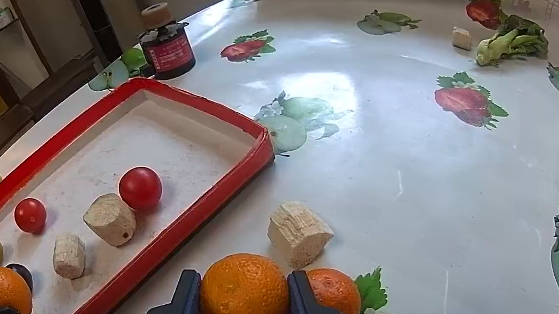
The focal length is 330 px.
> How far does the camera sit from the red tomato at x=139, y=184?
around 22.9 centimetres
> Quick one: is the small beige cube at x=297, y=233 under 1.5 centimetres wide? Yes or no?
no
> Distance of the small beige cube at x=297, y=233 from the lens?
around 17.7 centimetres
